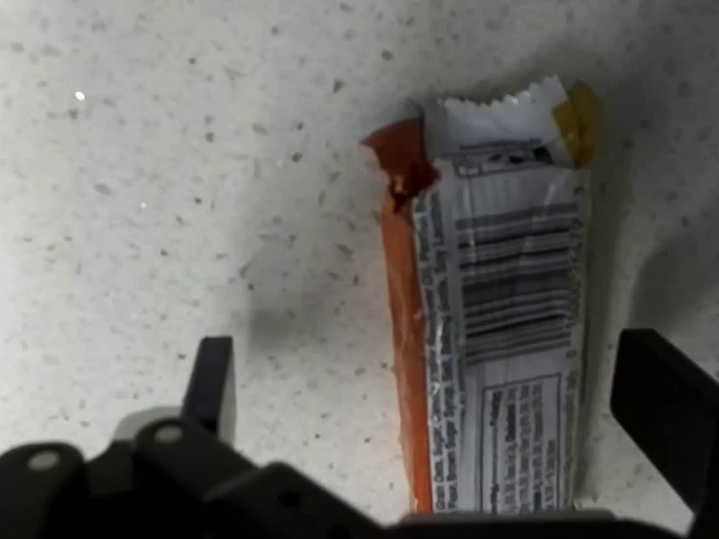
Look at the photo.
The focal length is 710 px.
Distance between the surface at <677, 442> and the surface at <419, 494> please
2.4 in
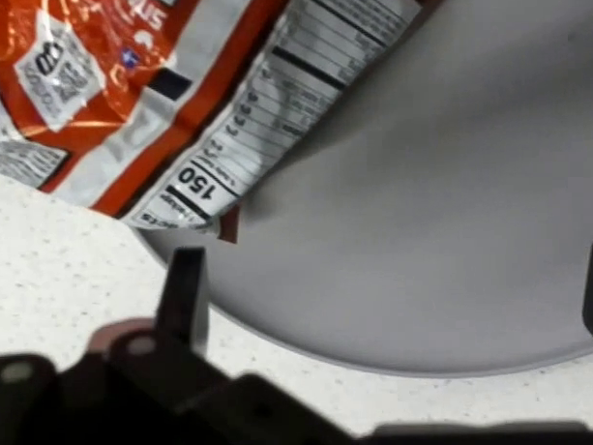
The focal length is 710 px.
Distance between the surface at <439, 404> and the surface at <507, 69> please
6.6 in
